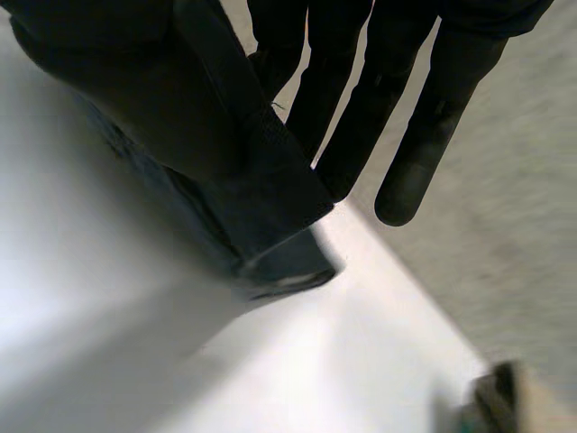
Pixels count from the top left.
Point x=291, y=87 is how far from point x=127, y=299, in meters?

0.610 meters

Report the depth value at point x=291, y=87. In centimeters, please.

75.6 centimeters

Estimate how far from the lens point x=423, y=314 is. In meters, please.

0.608 meters

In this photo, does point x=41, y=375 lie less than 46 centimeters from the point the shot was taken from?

Yes

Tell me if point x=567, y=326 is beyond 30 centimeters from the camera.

Yes

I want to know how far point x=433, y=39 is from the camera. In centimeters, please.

61.8 centimeters

